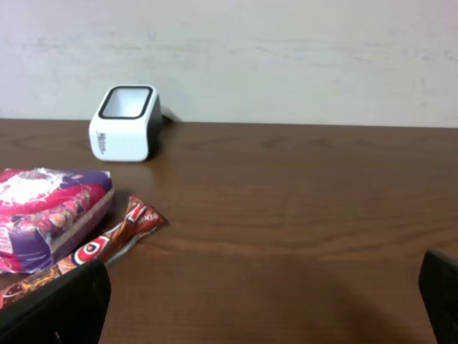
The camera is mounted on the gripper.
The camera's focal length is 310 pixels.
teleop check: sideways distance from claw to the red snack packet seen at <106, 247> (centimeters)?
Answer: left 14.5
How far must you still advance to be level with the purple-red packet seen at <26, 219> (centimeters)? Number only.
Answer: 15.3
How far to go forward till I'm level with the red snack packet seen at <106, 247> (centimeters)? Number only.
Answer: 16.4
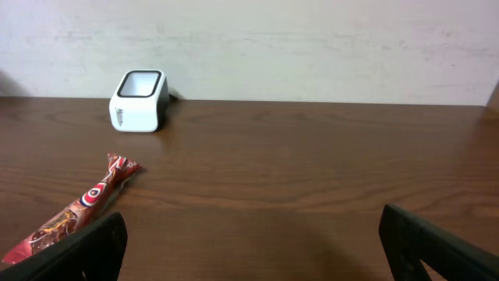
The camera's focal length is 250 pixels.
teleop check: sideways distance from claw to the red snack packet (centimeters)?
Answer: left 18.1
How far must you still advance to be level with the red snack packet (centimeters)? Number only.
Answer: 13.5
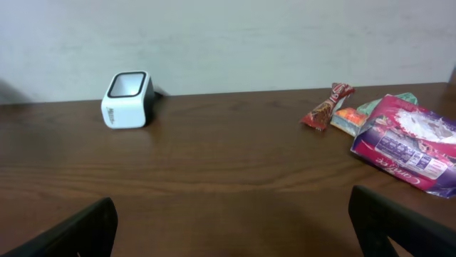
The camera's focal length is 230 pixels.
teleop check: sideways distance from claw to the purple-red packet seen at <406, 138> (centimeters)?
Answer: right 23.4
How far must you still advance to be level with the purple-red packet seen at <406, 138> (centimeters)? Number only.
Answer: 19.5
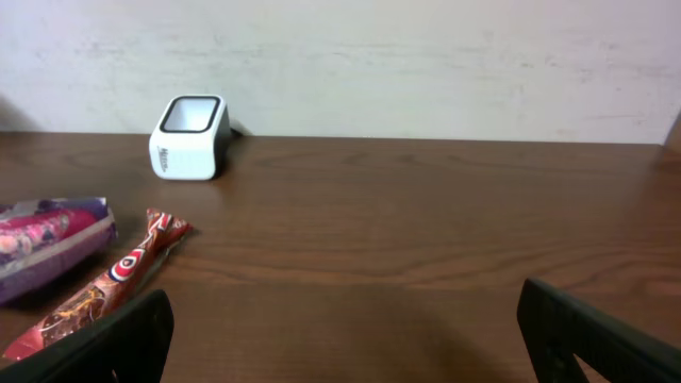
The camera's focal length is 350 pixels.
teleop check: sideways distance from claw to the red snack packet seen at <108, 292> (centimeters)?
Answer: left 18.1
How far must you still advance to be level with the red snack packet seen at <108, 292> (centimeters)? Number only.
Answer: 13.8
